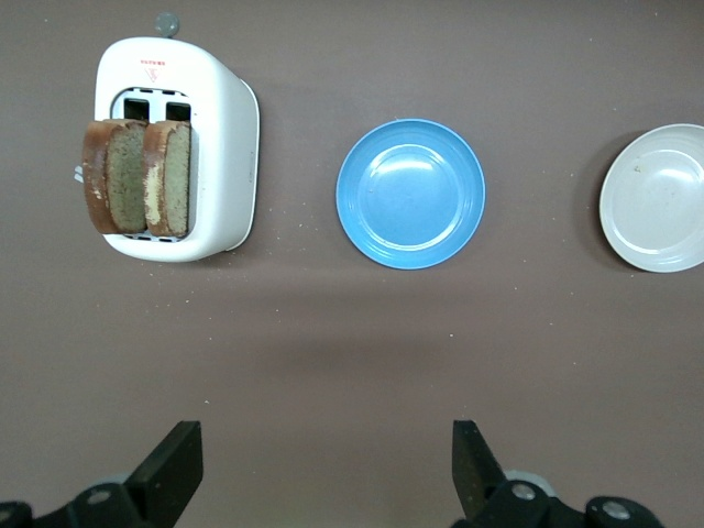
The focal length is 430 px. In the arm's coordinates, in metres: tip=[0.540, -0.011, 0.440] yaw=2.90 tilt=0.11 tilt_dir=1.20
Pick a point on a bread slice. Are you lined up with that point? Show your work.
Bread slice: at (113, 191)
Spot straight below the gripper: (352, 251)
Error right in the image ≈ -0.204 m
Error up in the image ≈ 0.092 m
Image right, in the arm's axes = (cos(yaw), sin(yaw)) = (cos(2.90), sin(2.90)) = (-0.971, 0.239)
Image up, in the arm's axes = (-sin(yaw), cos(yaw)) = (-0.239, -0.971)
Move = error right · image right + error up · image up = -0.204 · (-0.971, 0.239) + 0.092 · (-0.239, -0.971) = (0.176, -0.138) m
Target = tip + move = (0.540, -0.011) + (0.176, -0.138) = (0.716, -0.149) m
Distance to move = √(0.176² + (-0.138)²) = 0.224 m
Lined up (within 0.02 m)? 0.224 ≥ 0.02, so no
